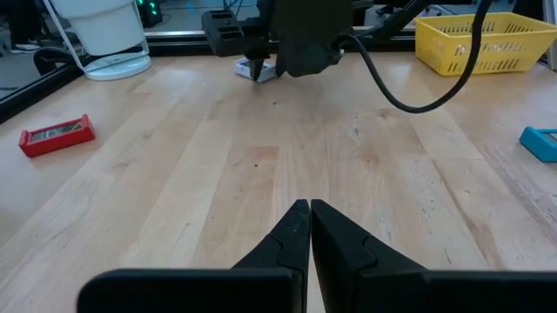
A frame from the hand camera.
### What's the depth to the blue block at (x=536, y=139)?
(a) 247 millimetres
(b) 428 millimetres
(a)

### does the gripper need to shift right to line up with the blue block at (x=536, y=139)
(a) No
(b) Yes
(b)

